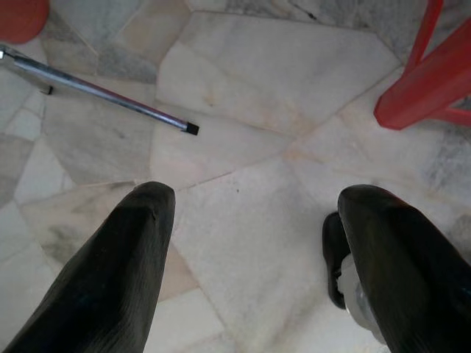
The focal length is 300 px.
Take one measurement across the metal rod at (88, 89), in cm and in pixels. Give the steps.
Physical span: about 35.0 cm
Endpoints: (14, 59), (197, 133)
Span in pixels = sqrt((197 - 14)^2 + (133 - 59)^2) = 197 px
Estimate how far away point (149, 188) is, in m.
0.090
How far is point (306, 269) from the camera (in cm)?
64.1
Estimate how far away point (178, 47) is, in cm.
70.9
